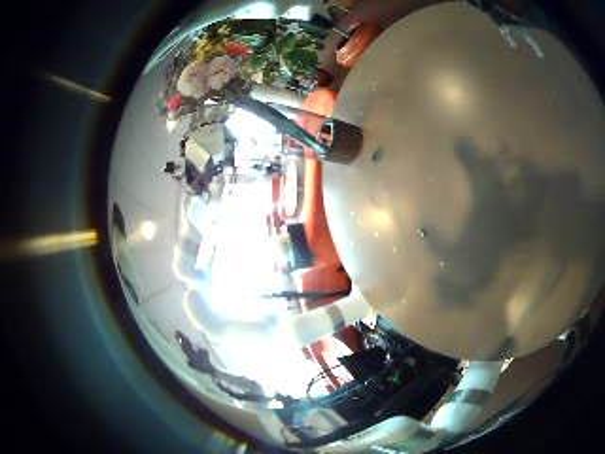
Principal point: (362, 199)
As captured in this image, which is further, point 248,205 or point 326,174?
point 248,205

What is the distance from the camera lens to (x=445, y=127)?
0.656 feet

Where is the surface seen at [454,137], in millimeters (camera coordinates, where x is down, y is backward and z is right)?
(-100, -190, 145)

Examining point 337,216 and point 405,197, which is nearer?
point 405,197

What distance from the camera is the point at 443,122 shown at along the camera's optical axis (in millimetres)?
201

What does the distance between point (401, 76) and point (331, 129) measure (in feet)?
0.69

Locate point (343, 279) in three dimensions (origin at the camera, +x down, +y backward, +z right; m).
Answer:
(0.991, -1.627, -0.254)

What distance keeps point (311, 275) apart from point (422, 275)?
1463mm

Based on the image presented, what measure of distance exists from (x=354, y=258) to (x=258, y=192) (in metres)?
5.07

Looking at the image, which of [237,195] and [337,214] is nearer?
[337,214]

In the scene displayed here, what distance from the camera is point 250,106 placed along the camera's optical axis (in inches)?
8.71

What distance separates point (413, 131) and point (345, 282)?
1.88 metres

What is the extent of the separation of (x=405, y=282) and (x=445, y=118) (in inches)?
12.61

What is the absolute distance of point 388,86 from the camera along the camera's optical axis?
0.29 meters

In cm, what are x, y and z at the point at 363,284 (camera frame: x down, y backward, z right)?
(23.7, -36.1, 0.2)

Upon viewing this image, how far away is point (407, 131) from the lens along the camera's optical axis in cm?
25.7

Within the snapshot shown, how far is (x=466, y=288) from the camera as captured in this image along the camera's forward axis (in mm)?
171

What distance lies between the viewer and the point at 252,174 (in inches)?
150.49

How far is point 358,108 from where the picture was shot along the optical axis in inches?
14.83

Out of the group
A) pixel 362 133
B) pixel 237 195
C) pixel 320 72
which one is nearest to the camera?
pixel 362 133

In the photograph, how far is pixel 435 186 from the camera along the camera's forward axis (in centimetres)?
22.1

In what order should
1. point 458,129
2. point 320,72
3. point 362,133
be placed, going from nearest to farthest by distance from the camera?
point 458,129, point 362,133, point 320,72

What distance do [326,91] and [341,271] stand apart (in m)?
2.17
